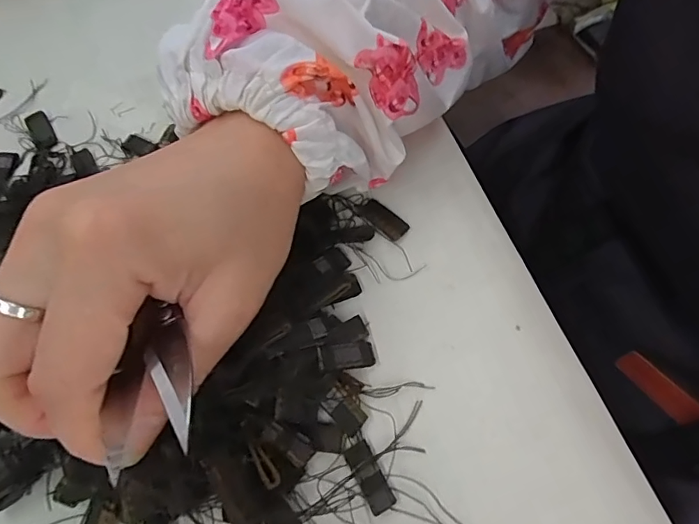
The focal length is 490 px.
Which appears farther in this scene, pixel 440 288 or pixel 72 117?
pixel 72 117

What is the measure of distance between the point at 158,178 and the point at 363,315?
0.329 ft

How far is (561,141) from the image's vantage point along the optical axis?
0.417 meters

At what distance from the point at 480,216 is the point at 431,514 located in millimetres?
121

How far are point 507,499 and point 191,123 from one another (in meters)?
0.176

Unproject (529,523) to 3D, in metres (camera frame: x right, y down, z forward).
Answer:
(0.063, 0.090, 0.173)

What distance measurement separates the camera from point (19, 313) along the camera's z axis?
13.6cm

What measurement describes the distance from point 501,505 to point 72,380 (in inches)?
5.64

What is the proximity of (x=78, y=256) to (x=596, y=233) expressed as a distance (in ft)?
1.022

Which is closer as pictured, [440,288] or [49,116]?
[440,288]

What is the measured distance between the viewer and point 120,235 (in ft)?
0.418

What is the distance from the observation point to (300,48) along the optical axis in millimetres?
159

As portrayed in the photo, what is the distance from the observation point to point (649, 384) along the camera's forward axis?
12.33 inches

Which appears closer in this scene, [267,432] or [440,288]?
[267,432]

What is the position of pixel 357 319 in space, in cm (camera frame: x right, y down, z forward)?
(0.4, 2.3, 20.3)

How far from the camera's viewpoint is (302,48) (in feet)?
0.522

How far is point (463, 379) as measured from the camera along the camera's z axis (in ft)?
0.630

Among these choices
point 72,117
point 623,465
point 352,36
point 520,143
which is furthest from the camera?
point 520,143

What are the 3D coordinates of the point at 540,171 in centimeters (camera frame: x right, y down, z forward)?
(17.0, -8.1, 41.5)

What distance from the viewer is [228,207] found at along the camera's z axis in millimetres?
145

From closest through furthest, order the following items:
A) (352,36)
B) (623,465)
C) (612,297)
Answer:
(352,36) < (623,465) < (612,297)

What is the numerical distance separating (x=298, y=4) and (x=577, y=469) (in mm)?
192

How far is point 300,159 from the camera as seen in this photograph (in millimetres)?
167
